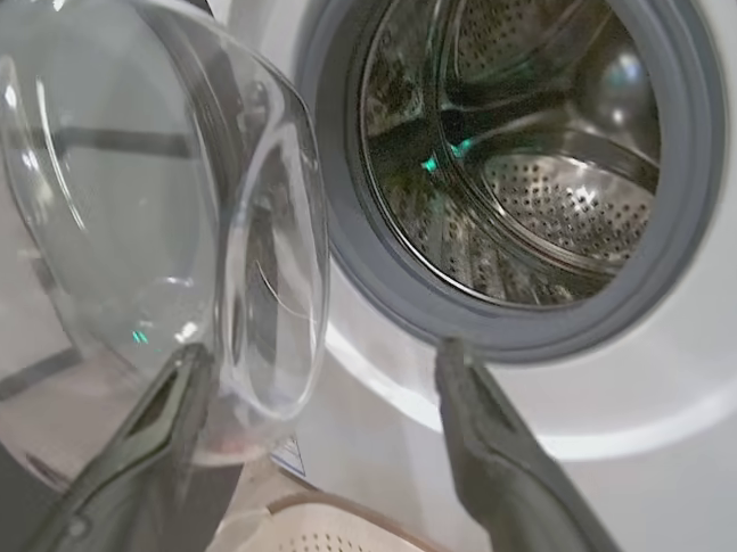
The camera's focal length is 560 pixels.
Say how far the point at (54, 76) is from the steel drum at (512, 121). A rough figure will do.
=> 0.65 metres
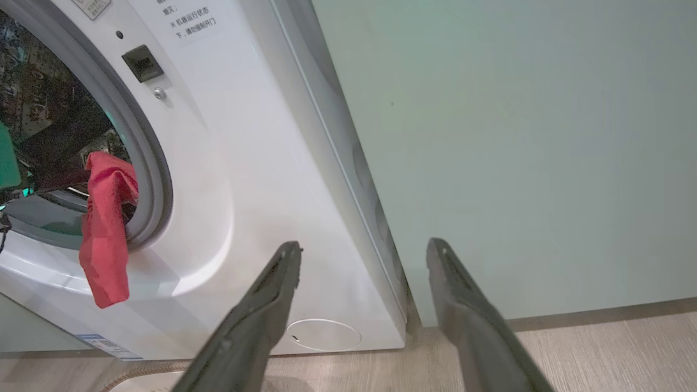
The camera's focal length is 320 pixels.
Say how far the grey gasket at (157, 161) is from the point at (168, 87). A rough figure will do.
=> 0.08 metres
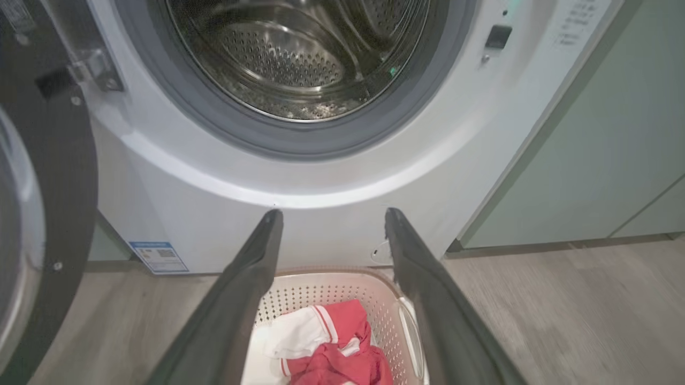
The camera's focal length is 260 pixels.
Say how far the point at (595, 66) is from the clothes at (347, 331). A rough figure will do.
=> 0.50 metres
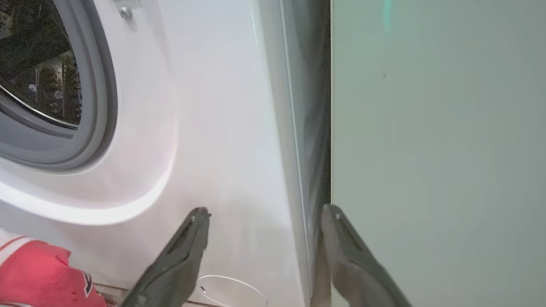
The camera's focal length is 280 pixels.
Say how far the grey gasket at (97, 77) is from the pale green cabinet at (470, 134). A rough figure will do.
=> 0.29 metres
